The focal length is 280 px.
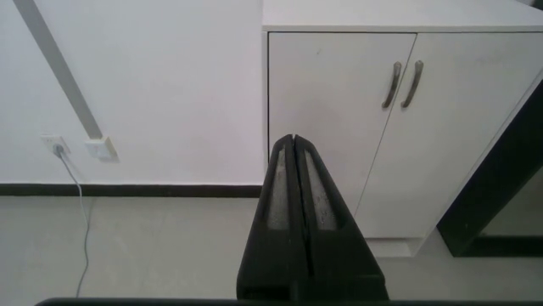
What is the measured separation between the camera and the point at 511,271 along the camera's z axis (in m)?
1.01

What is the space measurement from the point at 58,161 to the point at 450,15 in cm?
132.2

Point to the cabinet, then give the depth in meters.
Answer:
(340, 110), 0.579 meters

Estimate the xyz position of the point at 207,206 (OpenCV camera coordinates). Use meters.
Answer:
(-0.264, 0.215, 1.174)

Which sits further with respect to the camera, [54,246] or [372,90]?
[54,246]

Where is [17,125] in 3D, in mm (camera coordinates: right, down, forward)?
(-882, -105, 965)

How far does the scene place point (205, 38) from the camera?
30.30 inches

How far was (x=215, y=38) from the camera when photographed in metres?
0.77

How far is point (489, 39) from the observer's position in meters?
0.49

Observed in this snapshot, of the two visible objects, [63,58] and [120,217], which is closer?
[63,58]

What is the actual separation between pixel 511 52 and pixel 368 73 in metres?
0.26

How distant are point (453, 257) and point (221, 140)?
0.98 meters

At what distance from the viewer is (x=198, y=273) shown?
38.64 inches

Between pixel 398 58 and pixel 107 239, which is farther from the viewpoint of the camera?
pixel 107 239

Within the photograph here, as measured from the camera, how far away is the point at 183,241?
1064mm

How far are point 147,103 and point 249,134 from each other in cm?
35.2

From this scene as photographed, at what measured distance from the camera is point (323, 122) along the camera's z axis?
59.7 cm

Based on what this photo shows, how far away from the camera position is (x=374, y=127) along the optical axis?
0.62m
